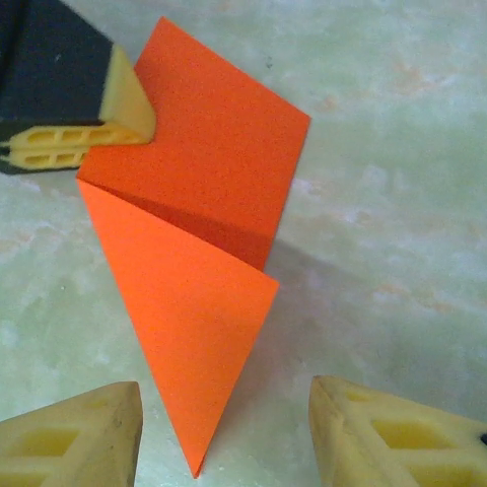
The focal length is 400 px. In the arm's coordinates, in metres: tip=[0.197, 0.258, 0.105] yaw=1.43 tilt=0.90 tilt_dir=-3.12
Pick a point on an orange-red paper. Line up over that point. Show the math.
Orange-red paper: at (187, 205)
Going straight down, the gripper lands at: (268, 413)
Error right in the picture ~ -0.028 m
Error up in the picture ~ 0.091 m
Picture right, in the arm's axes = (cos(yaw), sin(yaw)) = (cos(1.43), sin(1.43)) = (0.140, 0.990)
Picture up, in the arm's axes = (-sin(yaw), cos(yaw)) = (-0.990, 0.140)
Move = error right * picture right + error up * picture up = -0.028 * (0.140, 0.990) + 0.091 * (-0.990, 0.140) = (-0.094, -0.015) m
New position = tip + move = (0.197, 0.258) + (-0.094, -0.015) = (0.103, 0.243) m
Length of the move = sqrt((-0.094)**2 + (-0.015)**2) = 0.095 m
Lined up before the move (within 0.02 m)? 0.095 >= 0.02, so no
